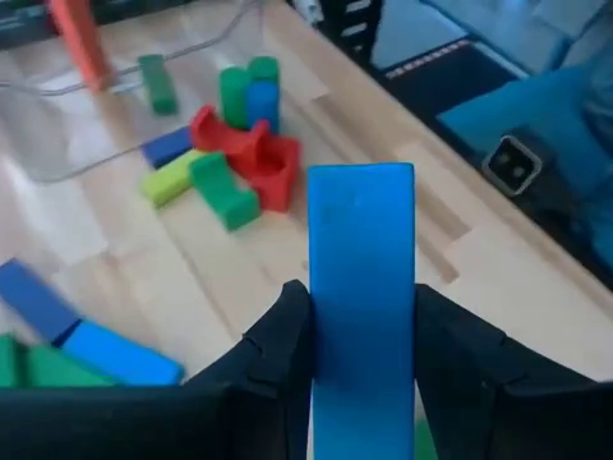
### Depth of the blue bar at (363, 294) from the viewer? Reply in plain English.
Looking through the camera, the blue bar at (363, 294) is about 3.7 inches away.

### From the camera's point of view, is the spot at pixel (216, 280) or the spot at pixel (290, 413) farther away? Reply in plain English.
Of the spot at pixel (290, 413) and the spot at pixel (216, 280), the more remote from the camera is the spot at pixel (216, 280).

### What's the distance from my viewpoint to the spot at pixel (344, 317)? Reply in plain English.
The camera is separated from the spot at pixel (344, 317) by 3.7 inches.

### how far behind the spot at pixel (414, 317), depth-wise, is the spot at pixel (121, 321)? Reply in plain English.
The spot at pixel (121, 321) is more remote from the camera than the spot at pixel (414, 317) by 8.0 inches.

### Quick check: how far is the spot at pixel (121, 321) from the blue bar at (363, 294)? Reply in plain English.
distance from the spot at pixel (121, 321) to the blue bar at (363, 294) is roughly 9.9 inches

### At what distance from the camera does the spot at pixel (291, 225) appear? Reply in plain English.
The distance between the camera and the spot at pixel (291, 225) comes out to 13.7 inches.

